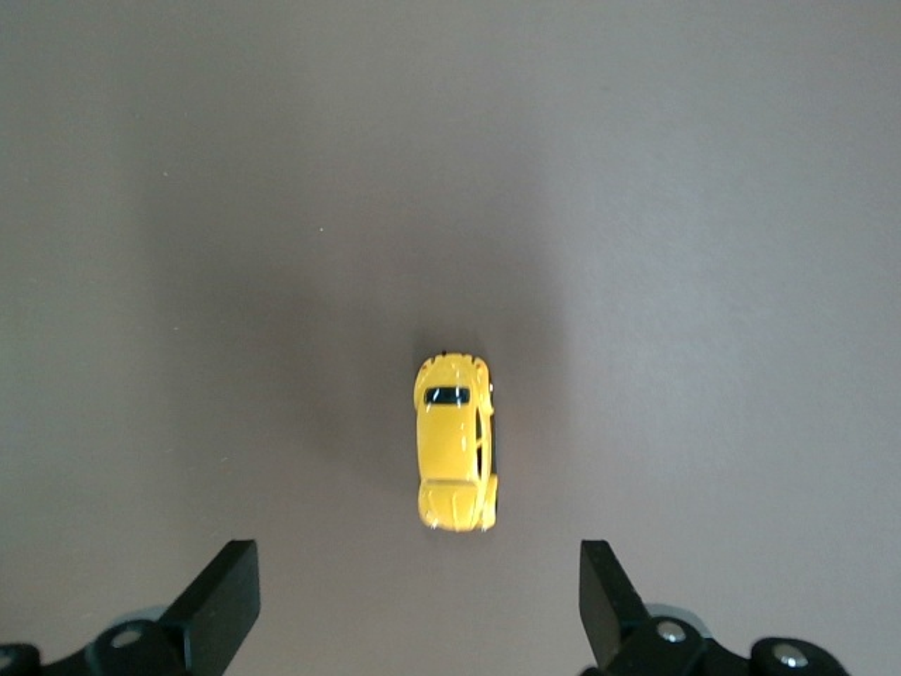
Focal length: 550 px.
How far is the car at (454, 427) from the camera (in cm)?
32.0
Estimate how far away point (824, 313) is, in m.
0.29
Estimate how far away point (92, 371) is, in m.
0.38
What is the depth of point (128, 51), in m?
0.35
